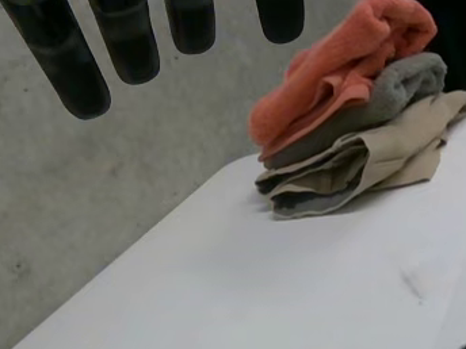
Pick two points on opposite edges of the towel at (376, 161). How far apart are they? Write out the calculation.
Actual size ≈ 22.4 cm
Opposite edges: (272, 210), (446, 129)
Size in the image = √((446 − 272)² + (210 − 129)²) = 192 px
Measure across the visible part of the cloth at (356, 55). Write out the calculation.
Actual size ≈ 23.7 cm
Opposite edges: (256, 143), (418, 3)
Size in the image = √((418 − 256)² + (143 − 3)²) = 214 px
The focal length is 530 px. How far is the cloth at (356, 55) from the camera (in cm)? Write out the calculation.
Distance from the camera = focal length × actual size / size in the image = 530 × 23.7 / 214 = 58.7 cm
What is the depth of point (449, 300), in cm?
38.1
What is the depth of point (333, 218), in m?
0.58
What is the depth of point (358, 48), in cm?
53.0
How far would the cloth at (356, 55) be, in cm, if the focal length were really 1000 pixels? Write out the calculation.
Distance from the camera = focal length × actual size / size in the image = 1000 × 23.7 / 214 = 110.7 cm
